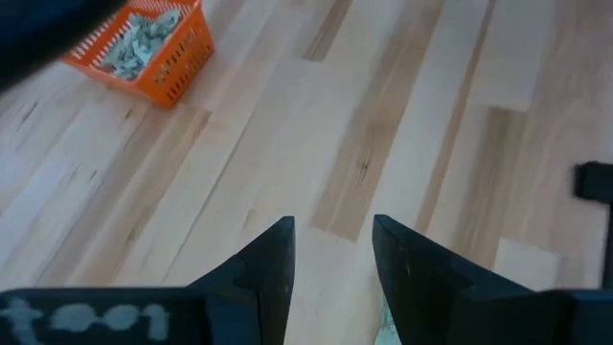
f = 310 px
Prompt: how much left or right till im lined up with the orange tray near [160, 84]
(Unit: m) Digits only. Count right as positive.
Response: -0.153

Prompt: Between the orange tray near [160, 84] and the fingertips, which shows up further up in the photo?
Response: the orange tray near [160, 84]

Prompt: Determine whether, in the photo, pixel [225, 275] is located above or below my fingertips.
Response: below

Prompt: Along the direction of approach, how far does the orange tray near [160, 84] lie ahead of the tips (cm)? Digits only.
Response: 20.9

